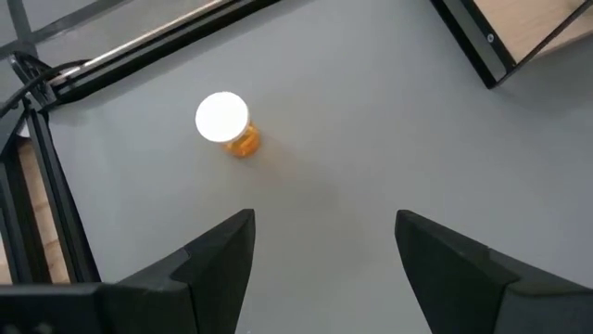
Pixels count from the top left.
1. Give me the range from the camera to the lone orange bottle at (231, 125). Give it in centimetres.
Approximately 24.8 centimetres
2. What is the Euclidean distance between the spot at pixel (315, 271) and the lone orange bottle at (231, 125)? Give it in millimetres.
Approximately 154 millimetres
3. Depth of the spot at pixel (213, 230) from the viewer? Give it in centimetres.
Approximately 8.6 centimetres
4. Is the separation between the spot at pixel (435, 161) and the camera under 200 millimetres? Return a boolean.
False
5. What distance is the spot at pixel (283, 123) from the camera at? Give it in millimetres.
Approximately 315 millimetres
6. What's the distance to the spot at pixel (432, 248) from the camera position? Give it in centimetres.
Approximately 8.2 centimetres
